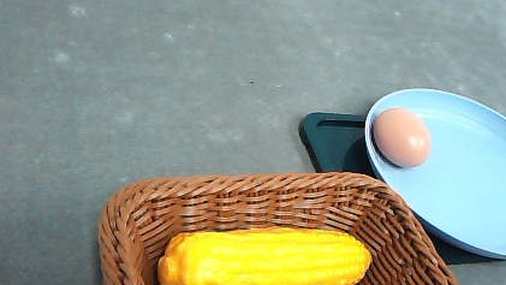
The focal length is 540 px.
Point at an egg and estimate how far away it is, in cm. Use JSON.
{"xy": [400, 132], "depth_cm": 47.1}
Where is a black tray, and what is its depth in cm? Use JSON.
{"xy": [334, 136], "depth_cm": 49.9}
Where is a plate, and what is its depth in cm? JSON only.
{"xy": [492, 193], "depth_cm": 51.9}
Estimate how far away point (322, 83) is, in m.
0.560
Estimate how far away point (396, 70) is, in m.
0.630
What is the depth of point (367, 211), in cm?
37.7
